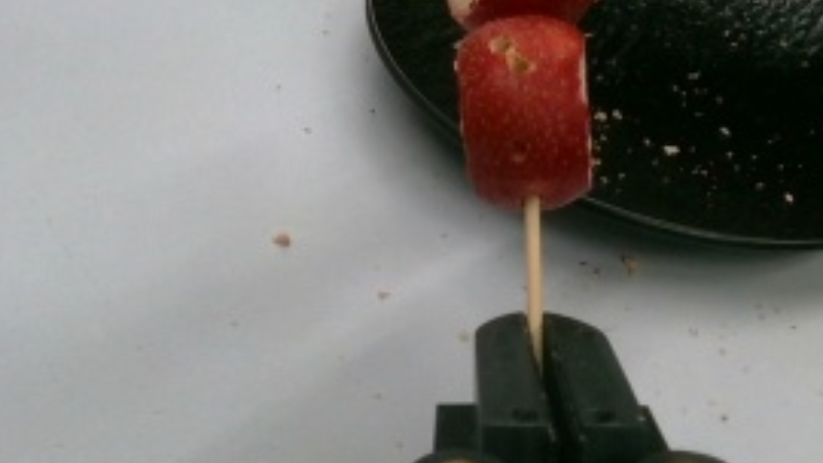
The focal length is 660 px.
Q: Which would the camera see as farther away: the red fruit chunk at column 522, row 86 or the black plate?
A: black plate
Q: For a two-finger grasp, how wide is the red fruit chunk at column 522, row 86, in cm? Just the number.
A: 1.8
